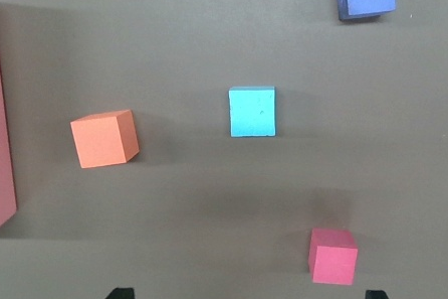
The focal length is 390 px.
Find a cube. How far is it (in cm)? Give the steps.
Location: (334, 250)
Opposite edges: (330, 283), (335, 229)
Size in the image = sqrt((335 - 330)^2 + (283 - 229)^2) = 54 px
Actual size: about 7.9 cm
Distance from the camera = focal length * actual size / size in the image = 390 * 7.9 / 54 = 57.1 cm
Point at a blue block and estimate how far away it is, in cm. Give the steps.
Location: (251, 104)
Opposite edges: (252, 87), (252, 136)
Size in the image = 136 - 87 = 49 px
Actual size: about 6.2 cm
Distance from the camera = focal length * actual size / size in the image = 390 * 6.2 / 49 = 49.3 cm
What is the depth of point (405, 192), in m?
0.596
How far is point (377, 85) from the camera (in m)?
0.554
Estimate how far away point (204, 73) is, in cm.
54.1
